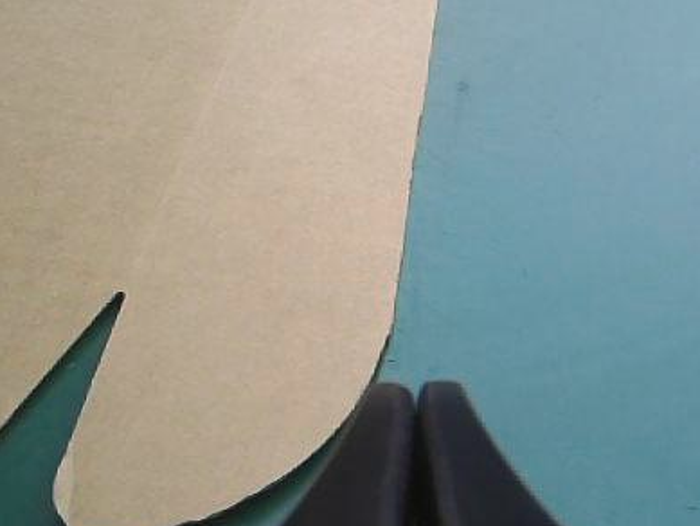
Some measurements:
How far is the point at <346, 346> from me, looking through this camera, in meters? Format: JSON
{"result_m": 0.325}
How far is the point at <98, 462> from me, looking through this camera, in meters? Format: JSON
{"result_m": 0.290}
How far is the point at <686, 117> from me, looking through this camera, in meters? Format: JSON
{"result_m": 0.430}
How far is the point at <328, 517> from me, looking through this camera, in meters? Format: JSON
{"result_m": 0.086}
